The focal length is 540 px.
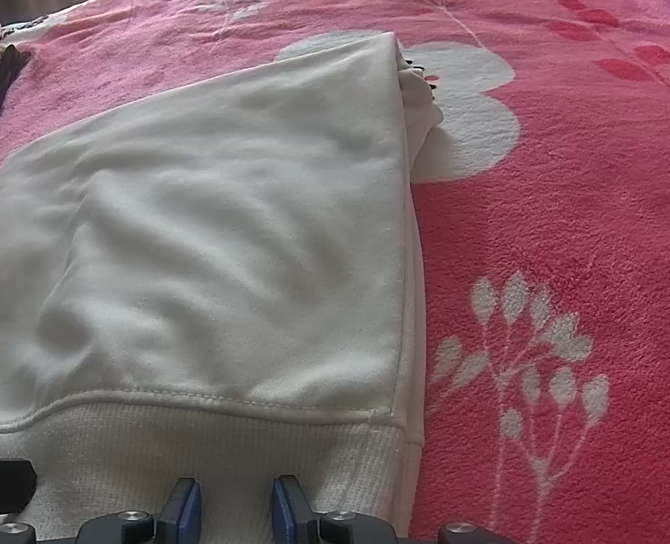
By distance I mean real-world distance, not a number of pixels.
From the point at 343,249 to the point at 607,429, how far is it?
0.382 feet

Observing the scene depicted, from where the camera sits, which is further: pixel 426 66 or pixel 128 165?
pixel 426 66

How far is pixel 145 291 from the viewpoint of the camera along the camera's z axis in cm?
19.4

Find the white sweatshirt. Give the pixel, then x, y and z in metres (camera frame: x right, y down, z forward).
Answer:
(200, 270), at (-0.049, -0.001, 0.197)

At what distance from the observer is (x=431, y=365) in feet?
0.638

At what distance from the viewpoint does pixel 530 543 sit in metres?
0.144

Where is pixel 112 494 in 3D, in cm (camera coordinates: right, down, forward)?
(-6.1, 6.2, 13.5)

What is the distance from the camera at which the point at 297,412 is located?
0.522ft

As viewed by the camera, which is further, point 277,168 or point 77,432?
point 277,168

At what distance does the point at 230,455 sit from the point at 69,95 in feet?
1.404

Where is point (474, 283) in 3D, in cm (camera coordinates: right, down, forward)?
(5.8, 0.3, 22.2)

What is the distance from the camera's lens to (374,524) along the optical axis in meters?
0.091

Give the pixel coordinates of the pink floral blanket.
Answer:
(611,211)

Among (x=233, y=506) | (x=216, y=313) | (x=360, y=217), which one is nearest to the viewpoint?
(x=233, y=506)

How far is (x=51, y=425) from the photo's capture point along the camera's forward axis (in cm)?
15.9

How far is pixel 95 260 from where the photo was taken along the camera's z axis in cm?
21.3

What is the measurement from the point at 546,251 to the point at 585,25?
1.122 ft

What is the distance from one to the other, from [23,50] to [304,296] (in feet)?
1.875

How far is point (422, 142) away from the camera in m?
0.283
